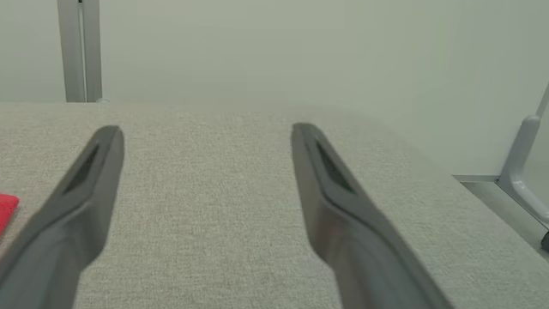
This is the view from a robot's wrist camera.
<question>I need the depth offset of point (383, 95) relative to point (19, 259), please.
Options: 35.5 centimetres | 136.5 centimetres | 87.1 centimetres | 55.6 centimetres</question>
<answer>87.1 centimetres</answer>
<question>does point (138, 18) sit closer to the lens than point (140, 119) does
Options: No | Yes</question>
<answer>No</answer>
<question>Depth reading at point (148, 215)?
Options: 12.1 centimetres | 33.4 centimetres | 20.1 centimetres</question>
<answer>33.4 centimetres</answer>
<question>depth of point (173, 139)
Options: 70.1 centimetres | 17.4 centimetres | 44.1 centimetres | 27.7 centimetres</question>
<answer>44.1 centimetres</answer>
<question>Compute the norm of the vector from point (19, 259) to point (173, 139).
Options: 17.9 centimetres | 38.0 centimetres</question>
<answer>38.0 centimetres</answer>
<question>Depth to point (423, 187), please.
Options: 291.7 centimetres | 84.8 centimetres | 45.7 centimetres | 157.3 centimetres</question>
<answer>45.7 centimetres</answer>
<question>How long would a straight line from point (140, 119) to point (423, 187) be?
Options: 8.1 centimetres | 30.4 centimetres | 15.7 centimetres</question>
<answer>30.4 centimetres</answer>
